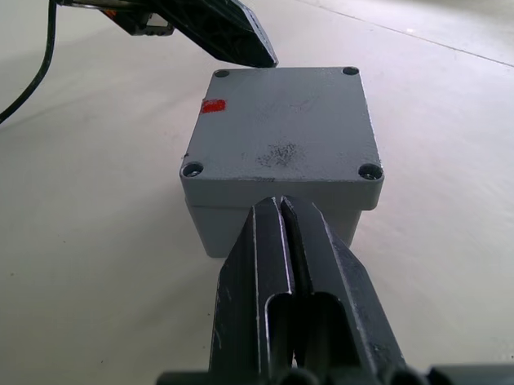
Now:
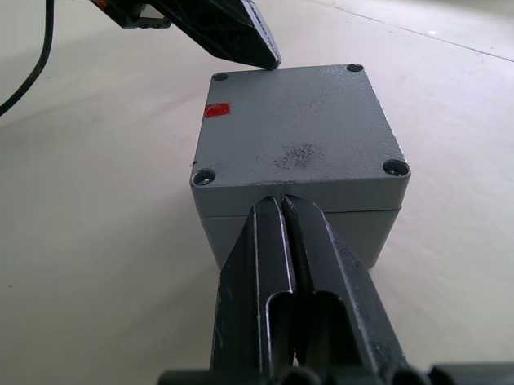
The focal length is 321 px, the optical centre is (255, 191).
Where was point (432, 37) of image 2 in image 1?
[410, 34]
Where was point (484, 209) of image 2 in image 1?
[450, 192]
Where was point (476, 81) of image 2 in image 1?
[448, 76]
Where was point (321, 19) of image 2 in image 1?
[307, 19]
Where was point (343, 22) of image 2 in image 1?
[327, 21]
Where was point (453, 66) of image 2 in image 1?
[428, 62]
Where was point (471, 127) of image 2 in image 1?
[443, 119]
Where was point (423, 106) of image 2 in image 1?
[400, 100]
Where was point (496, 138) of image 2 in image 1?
[464, 128]
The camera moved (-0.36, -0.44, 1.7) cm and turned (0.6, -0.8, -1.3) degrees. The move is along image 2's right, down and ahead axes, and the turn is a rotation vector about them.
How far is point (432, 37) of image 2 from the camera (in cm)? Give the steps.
Same point in image 1: (410, 34)
Lens distortion: small
Without the rotation = (410, 34) rotated by (-0.6, 0.8, 1.3) degrees = (418, 41)
Shift in x = 418 - 432 = -14 px
Pixels from centre = 418 - 255 = 163 px
Depth = (focal length * move right - pixels from centre * move ahead) / shift = (321 * (-0.36) - 163 * 1.7) / (-14) = (-115.56 - 277.1) / (-14) = -392.66 / (-14) = 28.0 cm
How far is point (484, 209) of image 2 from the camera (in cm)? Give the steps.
Same point in image 1: (450, 192)
Lens distortion: small
Without the rotation = (450, 192) rotated by (-0.6, 0.8, 1.3) degrees = (456, 200)
Shift in x = 456 - 484 = -28 px
Pixels from centre = 456 - 255 = 201 px
Depth = (focal length * move right - pixels from centre * move ahead) / shift = (321 * (-0.36) - 201 * 1.7) / (-28) = (-115.56 - 341.7) / (-28) = -457.26 / (-28) = 16.3 cm
